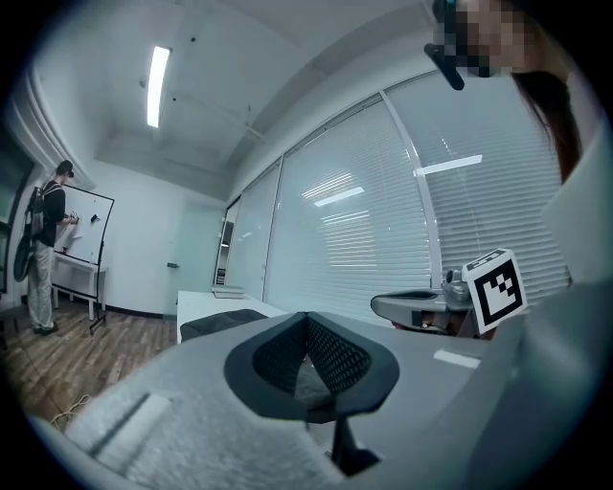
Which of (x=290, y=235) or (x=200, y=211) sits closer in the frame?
(x=290, y=235)

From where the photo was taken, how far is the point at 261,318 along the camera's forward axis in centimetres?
50.2

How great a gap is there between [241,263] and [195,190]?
7.495 ft

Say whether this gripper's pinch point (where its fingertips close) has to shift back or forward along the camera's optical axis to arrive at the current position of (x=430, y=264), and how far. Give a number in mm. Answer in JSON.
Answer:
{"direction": "forward", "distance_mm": 317}

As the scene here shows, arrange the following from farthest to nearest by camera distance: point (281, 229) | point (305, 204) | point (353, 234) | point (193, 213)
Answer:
1. point (193, 213)
2. point (281, 229)
3. point (305, 204)
4. point (353, 234)

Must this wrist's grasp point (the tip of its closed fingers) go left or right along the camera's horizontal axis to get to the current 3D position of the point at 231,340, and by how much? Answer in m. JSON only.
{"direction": "left", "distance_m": 0.049}

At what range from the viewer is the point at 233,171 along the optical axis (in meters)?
3.151

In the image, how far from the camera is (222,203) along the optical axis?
2932 mm

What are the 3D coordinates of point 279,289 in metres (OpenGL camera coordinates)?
(-0.195, -0.340, -1.020)

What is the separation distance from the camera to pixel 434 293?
0.526 ft

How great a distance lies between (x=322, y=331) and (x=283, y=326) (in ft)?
0.084

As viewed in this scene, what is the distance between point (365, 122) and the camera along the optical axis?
78.8cm

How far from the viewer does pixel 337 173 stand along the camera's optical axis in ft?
2.859

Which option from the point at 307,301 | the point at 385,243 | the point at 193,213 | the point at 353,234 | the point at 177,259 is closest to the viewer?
the point at 385,243

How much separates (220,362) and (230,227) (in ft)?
10.911

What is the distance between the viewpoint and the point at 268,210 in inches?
55.58

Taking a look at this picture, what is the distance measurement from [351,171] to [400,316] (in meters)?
0.847

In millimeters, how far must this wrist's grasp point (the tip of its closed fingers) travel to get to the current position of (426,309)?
137

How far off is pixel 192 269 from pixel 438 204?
3378 millimetres

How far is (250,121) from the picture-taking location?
1.960 m

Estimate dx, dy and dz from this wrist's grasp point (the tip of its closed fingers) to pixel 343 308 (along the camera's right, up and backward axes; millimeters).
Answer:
(173, -264, -543)

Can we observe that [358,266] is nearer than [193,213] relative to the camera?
Yes

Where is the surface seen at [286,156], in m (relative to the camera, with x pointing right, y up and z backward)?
(-0.211, 0.961, -1.453)

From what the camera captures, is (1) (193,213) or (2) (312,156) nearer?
(2) (312,156)

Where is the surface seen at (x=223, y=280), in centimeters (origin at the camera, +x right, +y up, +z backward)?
(-167.6, -77.1, -267.0)

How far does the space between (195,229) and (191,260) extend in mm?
634

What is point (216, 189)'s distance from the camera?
112.44 inches
